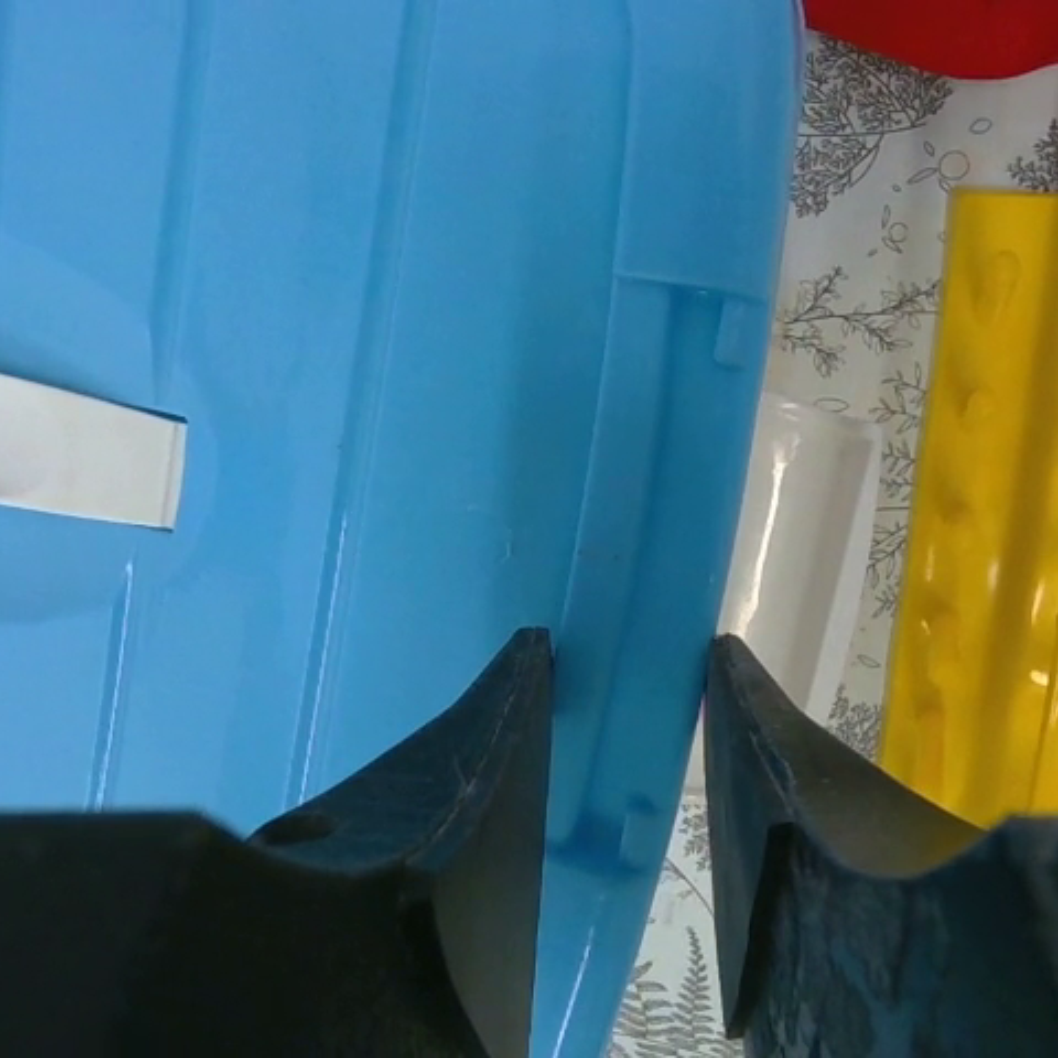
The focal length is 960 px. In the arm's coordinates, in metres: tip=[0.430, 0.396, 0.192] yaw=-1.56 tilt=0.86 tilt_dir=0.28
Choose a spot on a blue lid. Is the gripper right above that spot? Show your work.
Blue lid: at (369, 232)
Spot straight below the gripper: (629, 656)
Gap right in the picture ≈ -0.038 m
Gap up in the picture ≈ 0.067 m
Picture right, in the arm's axes = (cos(yaw), sin(yaw)) = (cos(-1.56), sin(-1.56)) = (0.011, -1.000)
Picture up, in the arm's axes = (-sin(yaw), cos(yaw)) = (1.000, 0.011)
Move = gap right × picture right + gap up × picture up = -0.038 × (0.011, -1.000) + 0.067 × (1.000, 0.011) = (0.067, 0.039) m
Target = tip + move = (0.430, 0.396) + (0.067, 0.039) = (0.497, 0.435) m
Distance to move = √(0.067² + 0.039²) = 0.078 m
Lined up (within 0.02 m)? 0.078 ≥ 0.02, so no
